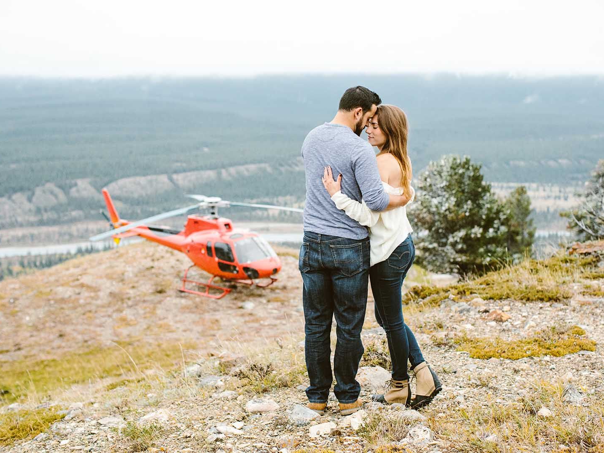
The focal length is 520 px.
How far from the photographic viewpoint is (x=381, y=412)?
4232 mm

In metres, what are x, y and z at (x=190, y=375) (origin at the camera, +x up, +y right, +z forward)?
(-1.94, -1.45, 6.77)

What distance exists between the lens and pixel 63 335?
47.4 feet

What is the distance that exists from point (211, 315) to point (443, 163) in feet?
41.1

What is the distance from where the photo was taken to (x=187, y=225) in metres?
16.7

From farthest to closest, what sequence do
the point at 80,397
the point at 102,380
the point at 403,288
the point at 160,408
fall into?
the point at 403,288, the point at 102,380, the point at 80,397, the point at 160,408

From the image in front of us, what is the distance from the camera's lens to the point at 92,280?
18.1 meters

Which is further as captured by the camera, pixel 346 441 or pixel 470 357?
pixel 470 357

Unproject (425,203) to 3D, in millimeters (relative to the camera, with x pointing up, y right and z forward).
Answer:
(959, 5162, 21459)

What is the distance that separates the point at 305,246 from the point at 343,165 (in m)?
0.72

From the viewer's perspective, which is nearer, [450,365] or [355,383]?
[355,383]

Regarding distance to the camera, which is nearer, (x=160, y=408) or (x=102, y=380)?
(x=160, y=408)

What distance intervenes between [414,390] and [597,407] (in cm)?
154

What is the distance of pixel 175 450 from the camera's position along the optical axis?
13.8 feet

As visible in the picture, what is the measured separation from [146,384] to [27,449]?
2.13 m

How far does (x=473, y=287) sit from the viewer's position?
849 cm

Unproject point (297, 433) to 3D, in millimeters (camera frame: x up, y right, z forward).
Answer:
(-1675, -38, 4170)

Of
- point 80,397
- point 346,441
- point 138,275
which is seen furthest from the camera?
point 138,275

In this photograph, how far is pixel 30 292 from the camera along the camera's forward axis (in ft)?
58.1

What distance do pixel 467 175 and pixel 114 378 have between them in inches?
663

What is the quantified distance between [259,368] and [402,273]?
8.20 feet

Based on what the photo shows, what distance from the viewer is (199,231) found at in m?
16.4

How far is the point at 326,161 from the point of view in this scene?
3967 mm
